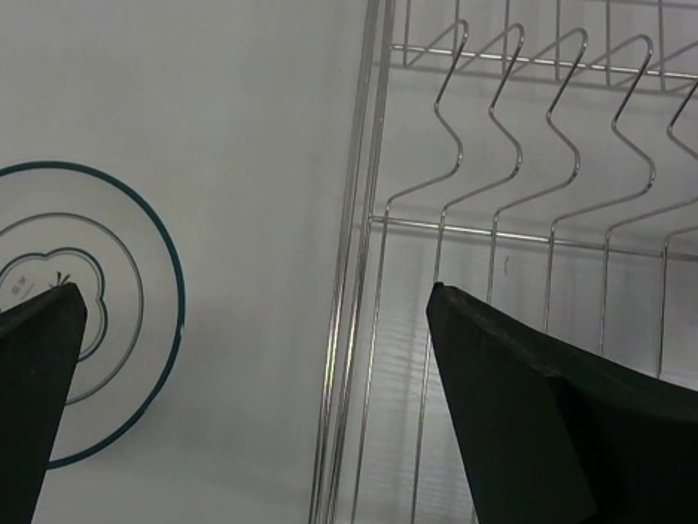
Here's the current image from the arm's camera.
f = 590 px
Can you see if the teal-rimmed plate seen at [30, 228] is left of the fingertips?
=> Yes
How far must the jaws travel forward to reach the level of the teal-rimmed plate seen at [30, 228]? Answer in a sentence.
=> The forward distance from the fingertips along the gripper's pointing direction to the teal-rimmed plate seen at [30, 228] is 15.5 cm.
